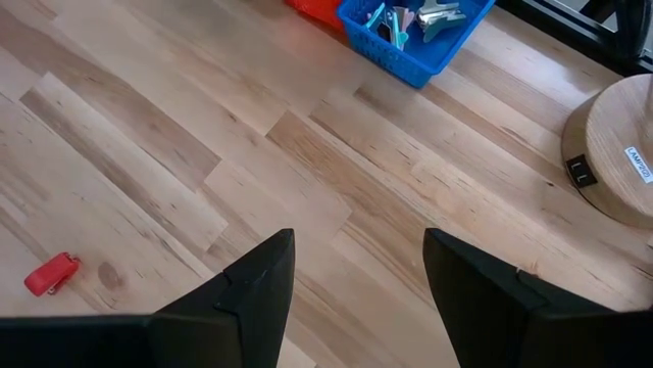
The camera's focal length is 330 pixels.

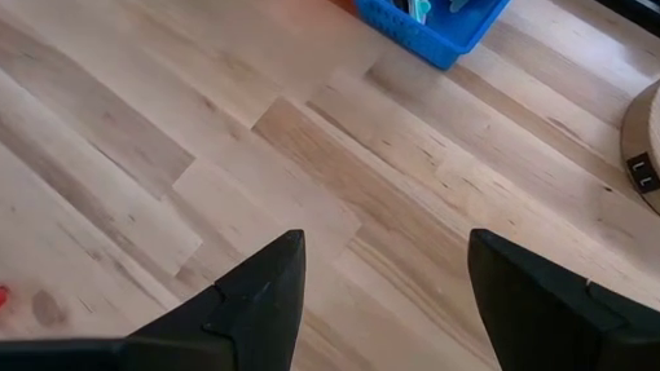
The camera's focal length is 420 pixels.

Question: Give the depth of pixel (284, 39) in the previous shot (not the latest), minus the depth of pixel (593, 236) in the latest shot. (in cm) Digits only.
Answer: 6.2

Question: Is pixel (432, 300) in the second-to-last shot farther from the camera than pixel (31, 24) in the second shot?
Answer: no

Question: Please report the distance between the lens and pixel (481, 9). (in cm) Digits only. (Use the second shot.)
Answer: 35.0

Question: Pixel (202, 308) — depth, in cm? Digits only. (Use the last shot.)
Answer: 6.8

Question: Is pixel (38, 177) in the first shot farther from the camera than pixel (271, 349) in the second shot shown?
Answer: yes

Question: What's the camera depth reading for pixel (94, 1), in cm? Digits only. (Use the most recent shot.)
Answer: 38.1

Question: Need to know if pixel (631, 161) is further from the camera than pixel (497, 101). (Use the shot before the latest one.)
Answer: no

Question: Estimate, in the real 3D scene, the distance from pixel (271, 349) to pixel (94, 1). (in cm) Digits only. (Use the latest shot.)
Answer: 41.2

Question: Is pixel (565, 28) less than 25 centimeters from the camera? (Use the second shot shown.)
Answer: no

